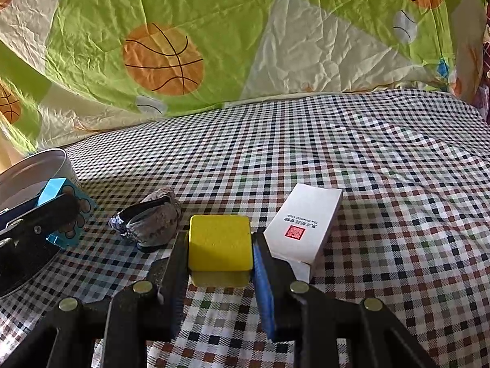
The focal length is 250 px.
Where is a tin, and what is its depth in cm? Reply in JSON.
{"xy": [24, 171], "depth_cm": 35.6}
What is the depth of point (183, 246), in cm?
10.3
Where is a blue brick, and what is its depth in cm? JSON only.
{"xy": [51, 191], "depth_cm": 14.5}
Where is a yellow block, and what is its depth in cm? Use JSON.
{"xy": [220, 247], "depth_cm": 10.6}
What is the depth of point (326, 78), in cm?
41.1
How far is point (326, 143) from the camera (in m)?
0.293
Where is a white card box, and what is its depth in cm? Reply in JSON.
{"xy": [305, 220], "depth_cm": 16.2}
